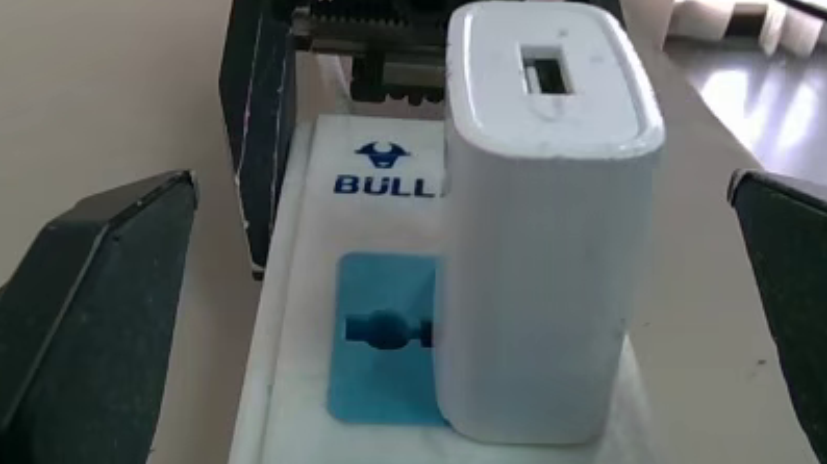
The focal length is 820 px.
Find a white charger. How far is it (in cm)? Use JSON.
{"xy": [542, 242], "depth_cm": 9.3}
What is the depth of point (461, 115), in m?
0.09
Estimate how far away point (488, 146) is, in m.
0.09
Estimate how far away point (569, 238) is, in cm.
9.3
